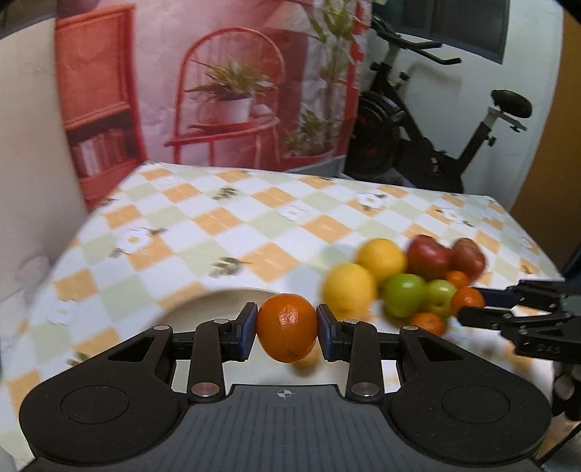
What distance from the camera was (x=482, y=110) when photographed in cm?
101.3

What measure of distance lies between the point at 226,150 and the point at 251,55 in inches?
13.62

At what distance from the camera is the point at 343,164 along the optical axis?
1.43m

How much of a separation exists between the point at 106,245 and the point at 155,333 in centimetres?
30.6

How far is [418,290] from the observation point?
25.9cm

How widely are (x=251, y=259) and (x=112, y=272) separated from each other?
180 millimetres

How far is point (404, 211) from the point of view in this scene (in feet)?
1.50

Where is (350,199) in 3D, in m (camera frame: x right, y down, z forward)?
(0.117, -0.082, 0.469)

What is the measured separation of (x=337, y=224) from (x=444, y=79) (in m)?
1.38

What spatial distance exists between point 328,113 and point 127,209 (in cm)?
101.9

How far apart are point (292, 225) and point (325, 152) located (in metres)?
0.99

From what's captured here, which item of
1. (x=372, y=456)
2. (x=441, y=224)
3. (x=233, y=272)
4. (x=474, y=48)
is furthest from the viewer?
(x=474, y=48)

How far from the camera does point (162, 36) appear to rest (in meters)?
0.50

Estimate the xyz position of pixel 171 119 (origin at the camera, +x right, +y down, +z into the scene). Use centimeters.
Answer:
(-33.3, -36.9, 68.5)

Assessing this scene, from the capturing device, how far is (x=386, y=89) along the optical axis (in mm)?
1149

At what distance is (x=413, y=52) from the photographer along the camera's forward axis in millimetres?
1141

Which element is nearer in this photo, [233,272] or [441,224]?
[233,272]

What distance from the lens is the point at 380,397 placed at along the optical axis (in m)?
0.06

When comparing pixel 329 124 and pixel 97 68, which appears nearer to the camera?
pixel 97 68

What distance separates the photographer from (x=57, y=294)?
0.24 m

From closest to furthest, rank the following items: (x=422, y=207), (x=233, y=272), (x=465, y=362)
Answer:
(x=465, y=362) → (x=233, y=272) → (x=422, y=207)

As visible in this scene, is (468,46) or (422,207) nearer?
(422,207)

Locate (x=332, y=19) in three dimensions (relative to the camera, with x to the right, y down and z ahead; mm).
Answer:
(194, -925, 809)
